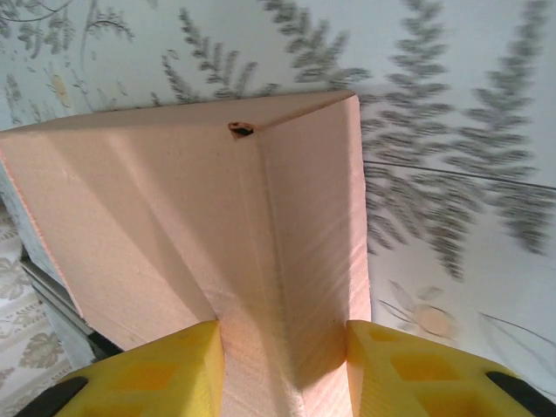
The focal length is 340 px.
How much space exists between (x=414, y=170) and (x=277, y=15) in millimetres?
54

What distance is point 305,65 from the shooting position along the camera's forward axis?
9.1 cm

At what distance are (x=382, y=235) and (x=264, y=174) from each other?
0.156 ft

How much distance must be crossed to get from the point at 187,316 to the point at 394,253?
66 millimetres

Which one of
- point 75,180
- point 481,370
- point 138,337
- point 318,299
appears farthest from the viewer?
point 138,337

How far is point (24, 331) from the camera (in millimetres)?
515

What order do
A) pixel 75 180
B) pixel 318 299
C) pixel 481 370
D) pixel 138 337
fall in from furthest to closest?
pixel 138 337 > pixel 75 180 > pixel 318 299 > pixel 481 370

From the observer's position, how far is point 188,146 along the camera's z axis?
75 mm

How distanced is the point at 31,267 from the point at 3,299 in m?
0.073

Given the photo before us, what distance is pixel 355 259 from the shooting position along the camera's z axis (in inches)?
3.76

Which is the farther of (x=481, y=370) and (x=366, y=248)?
(x=366, y=248)

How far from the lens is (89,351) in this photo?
43.4cm

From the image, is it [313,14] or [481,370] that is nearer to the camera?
[481,370]

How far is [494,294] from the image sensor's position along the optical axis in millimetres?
83

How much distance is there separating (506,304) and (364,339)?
3.7 centimetres

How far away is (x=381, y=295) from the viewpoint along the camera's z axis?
0.343 ft

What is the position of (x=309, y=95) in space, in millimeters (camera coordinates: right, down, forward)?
(8, -29, 87)

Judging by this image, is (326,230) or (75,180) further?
(75,180)

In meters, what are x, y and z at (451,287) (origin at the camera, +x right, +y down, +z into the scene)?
(0.046, 0.021, 0.089)

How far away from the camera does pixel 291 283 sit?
0.244ft

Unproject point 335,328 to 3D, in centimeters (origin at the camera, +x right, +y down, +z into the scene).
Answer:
(1.6, 3.3, 9.2)

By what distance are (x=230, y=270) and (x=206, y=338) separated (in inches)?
0.66

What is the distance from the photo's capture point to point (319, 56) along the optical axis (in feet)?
0.286
